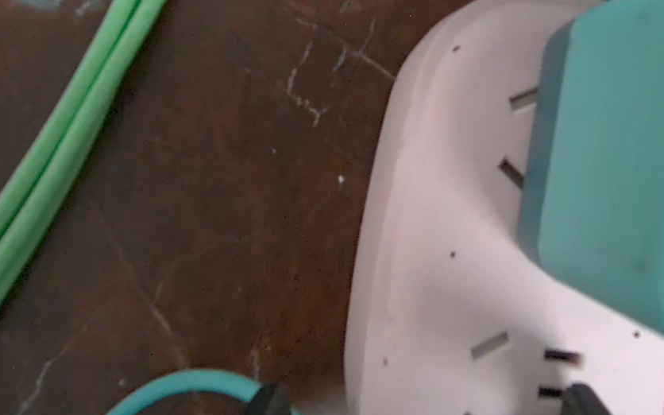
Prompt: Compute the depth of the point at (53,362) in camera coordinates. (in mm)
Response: 123 mm.

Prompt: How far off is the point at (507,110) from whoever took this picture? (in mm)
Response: 90 mm.

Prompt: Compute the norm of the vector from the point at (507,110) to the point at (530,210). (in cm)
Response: 1.7 cm.

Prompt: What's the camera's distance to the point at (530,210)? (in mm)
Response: 87 mm.

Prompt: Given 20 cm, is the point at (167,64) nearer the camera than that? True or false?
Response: True.

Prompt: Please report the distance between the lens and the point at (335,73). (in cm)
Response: 11.9 cm.

